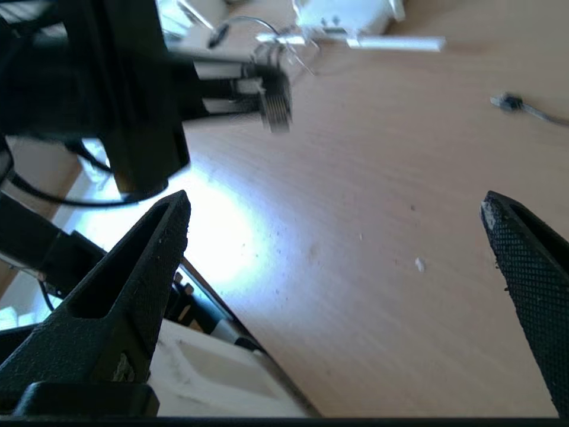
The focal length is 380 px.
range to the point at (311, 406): 15.4 in
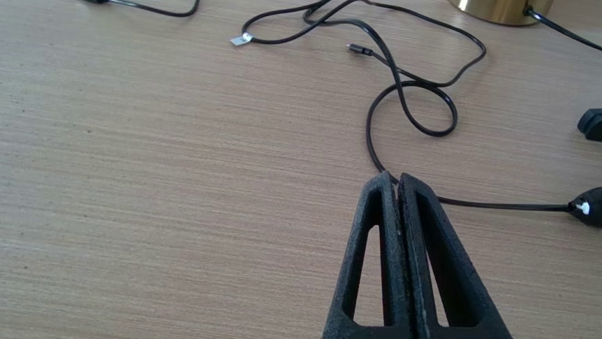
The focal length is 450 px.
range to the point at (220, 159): 12.6 in
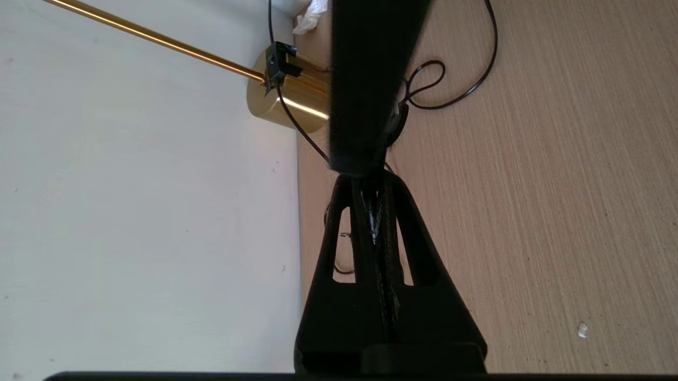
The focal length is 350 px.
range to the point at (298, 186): 23.8 in
